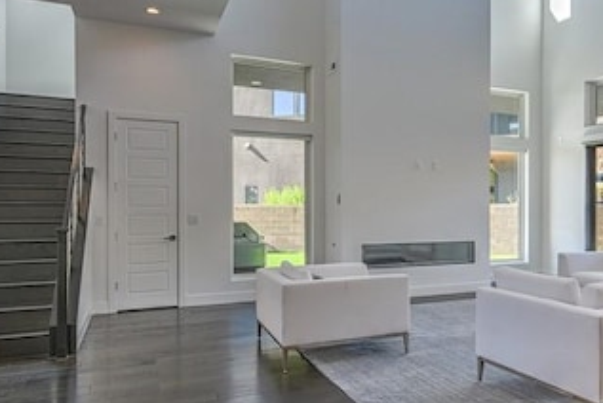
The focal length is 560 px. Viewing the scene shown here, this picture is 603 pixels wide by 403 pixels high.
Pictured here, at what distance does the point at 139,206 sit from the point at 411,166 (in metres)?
3.51

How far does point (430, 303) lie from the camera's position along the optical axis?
23.3 ft

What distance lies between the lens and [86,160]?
6.99m

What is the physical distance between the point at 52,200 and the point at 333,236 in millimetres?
3296

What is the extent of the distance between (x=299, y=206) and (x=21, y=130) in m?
3.52

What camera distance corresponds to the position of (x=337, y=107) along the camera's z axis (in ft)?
24.4

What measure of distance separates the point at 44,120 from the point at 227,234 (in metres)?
2.75

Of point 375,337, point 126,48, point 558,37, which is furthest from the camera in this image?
point 558,37

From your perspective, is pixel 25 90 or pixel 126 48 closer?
pixel 126 48

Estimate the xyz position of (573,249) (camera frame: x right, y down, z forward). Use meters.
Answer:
(4.41, 0.79, 8.43)

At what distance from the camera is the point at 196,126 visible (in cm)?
743

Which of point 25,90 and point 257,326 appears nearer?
point 257,326

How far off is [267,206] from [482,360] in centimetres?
448

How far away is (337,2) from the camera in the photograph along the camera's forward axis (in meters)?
7.50

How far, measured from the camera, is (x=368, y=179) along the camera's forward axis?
744 centimetres

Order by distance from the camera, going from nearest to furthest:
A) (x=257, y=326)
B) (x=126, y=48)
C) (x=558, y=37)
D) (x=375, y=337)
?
(x=375, y=337) < (x=257, y=326) < (x=126, y=48) < (x=558, y=37)

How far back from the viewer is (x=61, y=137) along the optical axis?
7693 mm

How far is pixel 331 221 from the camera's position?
7.73 meters

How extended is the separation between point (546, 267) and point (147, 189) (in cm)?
638

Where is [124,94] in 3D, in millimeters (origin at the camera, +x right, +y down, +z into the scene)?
(-2028, -1275, 7178)

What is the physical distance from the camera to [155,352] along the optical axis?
5.11m

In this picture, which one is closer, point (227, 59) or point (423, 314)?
point (423, 314)

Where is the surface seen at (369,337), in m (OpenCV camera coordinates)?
(0.59, 1.14, 4.64)
